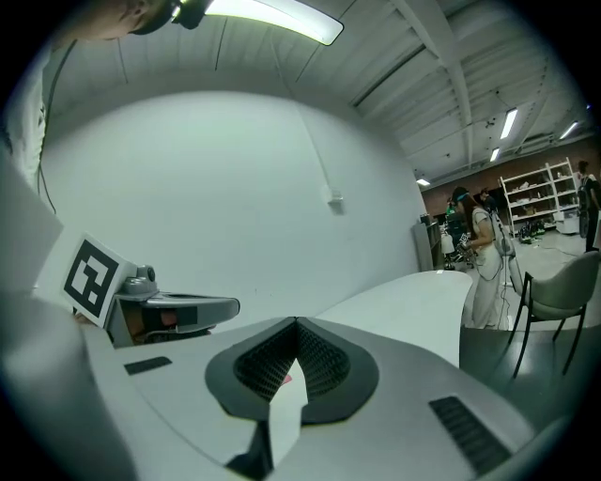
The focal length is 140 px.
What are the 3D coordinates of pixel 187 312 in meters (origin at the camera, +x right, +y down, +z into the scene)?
(-0.108, 0.063, 0.113)

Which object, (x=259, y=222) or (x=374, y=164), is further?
(x=374, y=164)

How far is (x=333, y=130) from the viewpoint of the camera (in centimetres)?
90.4

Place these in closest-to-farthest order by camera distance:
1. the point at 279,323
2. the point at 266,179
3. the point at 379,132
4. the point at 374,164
the point at 279,323 → the point at 266,179 → the point at 374,164 → the point at 379,132

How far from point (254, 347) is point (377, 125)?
2.325 metres

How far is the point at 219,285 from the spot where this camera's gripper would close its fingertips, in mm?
480

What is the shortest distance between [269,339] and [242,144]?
0.791 meters

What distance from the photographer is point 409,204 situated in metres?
1.341

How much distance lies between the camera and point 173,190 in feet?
1.417

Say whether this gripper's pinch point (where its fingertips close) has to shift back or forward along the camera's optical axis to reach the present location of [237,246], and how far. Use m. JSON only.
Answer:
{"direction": "forward", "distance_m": 0.425}

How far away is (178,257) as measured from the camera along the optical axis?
42.8 centimetres

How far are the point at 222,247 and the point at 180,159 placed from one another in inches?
17.07

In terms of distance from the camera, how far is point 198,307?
12.3 cm

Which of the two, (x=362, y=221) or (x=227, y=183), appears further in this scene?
(x=362, y=221)

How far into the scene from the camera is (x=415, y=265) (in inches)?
47.76

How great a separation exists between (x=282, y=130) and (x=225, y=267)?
80.2 centimetres

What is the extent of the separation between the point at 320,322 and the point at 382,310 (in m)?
0.576

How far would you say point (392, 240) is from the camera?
1025 mm

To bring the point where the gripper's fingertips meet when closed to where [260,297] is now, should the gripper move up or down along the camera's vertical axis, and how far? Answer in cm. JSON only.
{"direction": "down", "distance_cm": 14.5}

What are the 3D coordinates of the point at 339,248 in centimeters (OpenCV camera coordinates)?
(22.8, 0.3, 75.7)

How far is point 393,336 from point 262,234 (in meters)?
0.601

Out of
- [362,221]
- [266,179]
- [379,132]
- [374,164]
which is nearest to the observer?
[266,179]

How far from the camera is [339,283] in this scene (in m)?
0.729

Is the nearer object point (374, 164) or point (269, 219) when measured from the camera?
point (269, 219)

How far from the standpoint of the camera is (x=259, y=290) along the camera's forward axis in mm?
550

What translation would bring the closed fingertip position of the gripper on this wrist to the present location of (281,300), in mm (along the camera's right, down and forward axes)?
(-61, 168, 476)

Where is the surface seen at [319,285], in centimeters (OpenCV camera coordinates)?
(10.8, 18.0, 67.5)
